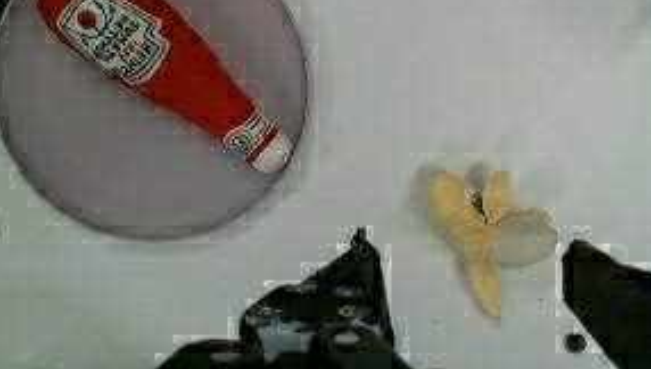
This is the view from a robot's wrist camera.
How much distance separates the camera from the banana located at (485, 226) in cm?
Answer:
56.0
How much greater is the camera distance to pixel (126, 333) than to pixel (126, 28) in cm?
Answer:
7.5
Could you work out the distance between the banana located at (485, 226) and pixel (94, 244) in cm?
Answer:
31.0
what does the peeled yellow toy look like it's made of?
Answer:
It looks like soft plush fabric.
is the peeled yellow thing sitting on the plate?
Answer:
No, it's on the white surface to the right of the plate.
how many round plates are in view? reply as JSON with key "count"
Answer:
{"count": 1}
